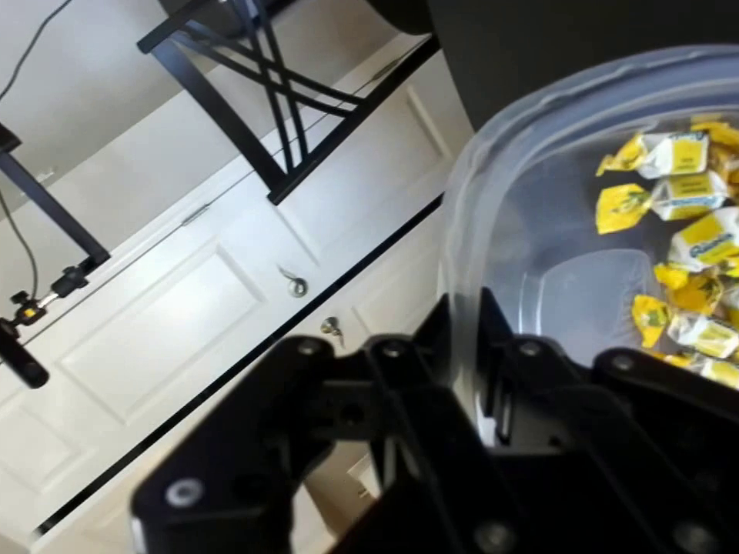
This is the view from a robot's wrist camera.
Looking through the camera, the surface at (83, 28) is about 1154 millimeters away.
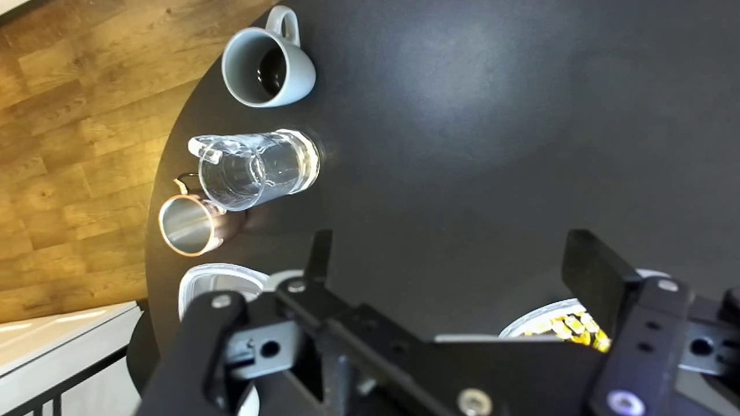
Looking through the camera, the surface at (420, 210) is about 597 millimeters away.
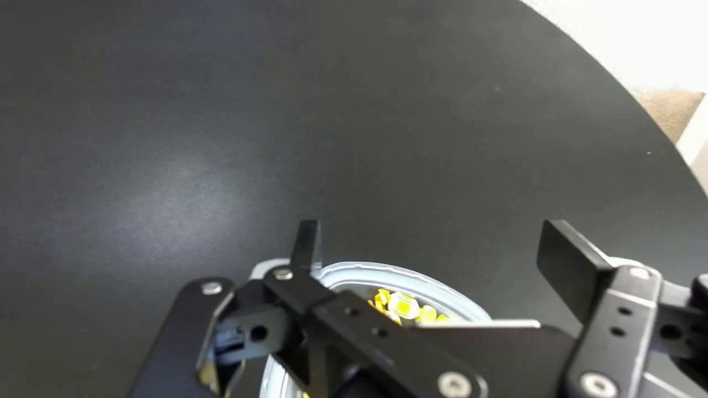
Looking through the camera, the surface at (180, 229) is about 366 millimeters away.
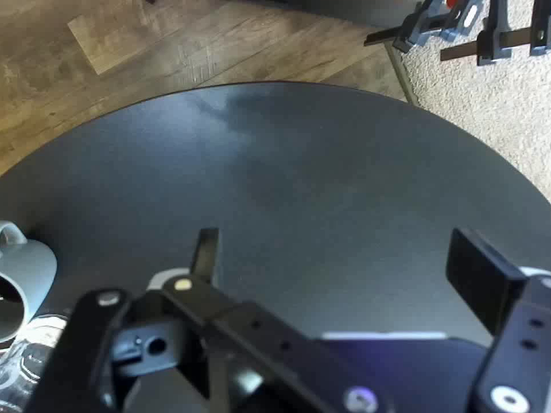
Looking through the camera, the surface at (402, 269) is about 575 millimeters away.
